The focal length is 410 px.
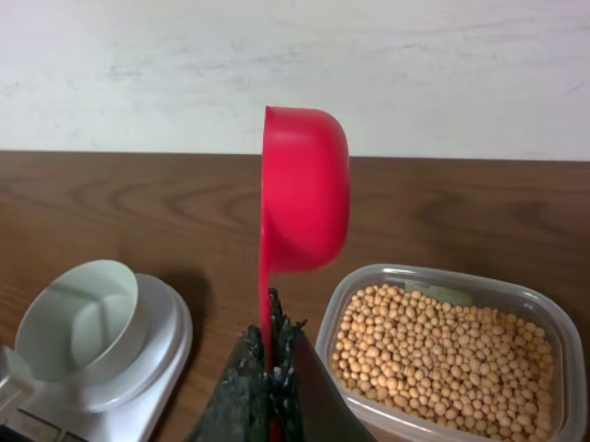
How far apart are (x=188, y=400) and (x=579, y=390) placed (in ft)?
0.955

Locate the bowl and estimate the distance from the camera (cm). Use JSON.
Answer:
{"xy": [79, 321], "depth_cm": 39.2}

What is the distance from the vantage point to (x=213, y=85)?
1.704 feet

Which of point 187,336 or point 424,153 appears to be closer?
point 187,336

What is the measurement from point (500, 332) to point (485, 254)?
4.67 inches

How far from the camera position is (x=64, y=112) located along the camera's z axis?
0.645 meters

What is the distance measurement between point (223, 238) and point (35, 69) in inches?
16.54

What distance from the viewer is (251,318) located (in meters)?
0.405

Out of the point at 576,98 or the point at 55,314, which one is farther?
the point at 576,98

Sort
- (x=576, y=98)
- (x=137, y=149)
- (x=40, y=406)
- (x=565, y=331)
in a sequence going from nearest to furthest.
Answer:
(x=565, y=331) < (x=40, y=406) < (x=576, y=98) < (x=137, y=149)

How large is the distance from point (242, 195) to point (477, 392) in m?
0.350

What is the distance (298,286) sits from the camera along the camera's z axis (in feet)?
1.383

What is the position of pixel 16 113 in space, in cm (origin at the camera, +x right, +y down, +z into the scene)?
(-50.2, -19.5, 68.9)

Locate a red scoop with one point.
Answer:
(305, 185)

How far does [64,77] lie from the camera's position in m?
0.586

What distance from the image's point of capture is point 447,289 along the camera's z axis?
0.315 m

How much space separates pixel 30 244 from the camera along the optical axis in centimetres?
56.4

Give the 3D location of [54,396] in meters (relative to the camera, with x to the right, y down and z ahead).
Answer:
(-0.223, 0.163, 0.357)

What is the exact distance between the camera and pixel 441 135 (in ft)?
1.584

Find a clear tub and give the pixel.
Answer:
[565,326]
